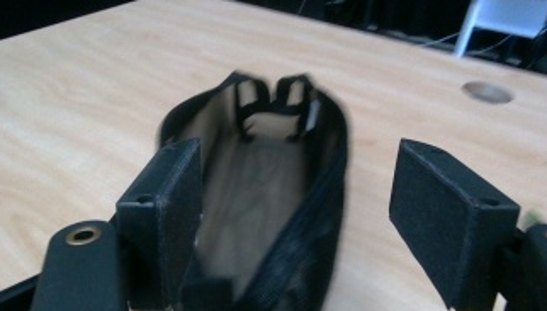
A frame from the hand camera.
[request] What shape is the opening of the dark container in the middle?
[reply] It is a long oval with rounded ends.
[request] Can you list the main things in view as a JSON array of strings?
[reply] ["open dark fabric container", "black gripper fingers", "wooden table", "round table grommet", "white chair-like object"]
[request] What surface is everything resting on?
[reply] A light wood-grain table
[request] How far does the camera sit from pixel (x=146, y=179)? Use cm.
[reply] 7.7 cm
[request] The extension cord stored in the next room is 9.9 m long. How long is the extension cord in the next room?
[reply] The extension cord is 9.9 m long.
